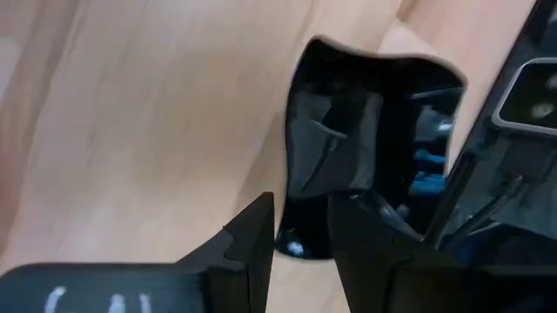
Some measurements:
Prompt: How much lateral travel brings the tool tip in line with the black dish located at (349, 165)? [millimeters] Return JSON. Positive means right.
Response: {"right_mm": 22}

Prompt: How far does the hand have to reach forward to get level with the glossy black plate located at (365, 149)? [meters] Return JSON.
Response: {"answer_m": 0.032}

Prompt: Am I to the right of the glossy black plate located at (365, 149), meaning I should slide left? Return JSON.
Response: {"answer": false}

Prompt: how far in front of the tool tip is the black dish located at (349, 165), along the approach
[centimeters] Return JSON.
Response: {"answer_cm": 2.8}

